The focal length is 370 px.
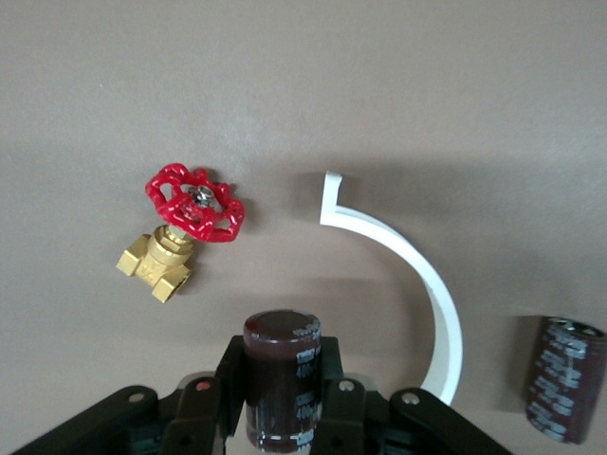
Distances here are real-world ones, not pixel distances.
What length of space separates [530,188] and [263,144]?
15.2 cm

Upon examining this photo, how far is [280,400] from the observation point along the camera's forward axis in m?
0.129

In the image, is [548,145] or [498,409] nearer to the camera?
[548,145]

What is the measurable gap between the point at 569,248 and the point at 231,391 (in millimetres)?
200

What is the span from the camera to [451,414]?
0.102 metres

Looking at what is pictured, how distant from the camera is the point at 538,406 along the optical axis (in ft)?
0.684

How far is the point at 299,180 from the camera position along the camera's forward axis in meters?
0.210

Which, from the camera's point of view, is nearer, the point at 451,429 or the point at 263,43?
the point at 451,429

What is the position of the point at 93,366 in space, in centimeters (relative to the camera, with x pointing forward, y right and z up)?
(23.7, -13.9, -8.8)

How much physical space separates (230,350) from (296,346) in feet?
0.110

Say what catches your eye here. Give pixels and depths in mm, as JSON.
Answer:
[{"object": "capacitor", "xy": [280, 378], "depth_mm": 128}]

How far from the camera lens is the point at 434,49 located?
0.637 feet

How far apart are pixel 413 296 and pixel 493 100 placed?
0.118 meters

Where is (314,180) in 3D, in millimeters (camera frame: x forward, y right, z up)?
(210, 4, 29)

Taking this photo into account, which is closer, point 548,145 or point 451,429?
point 451,429

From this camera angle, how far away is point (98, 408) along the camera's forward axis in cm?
10.5

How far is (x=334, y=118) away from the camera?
0.203 metres

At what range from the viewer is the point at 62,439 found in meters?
0.091
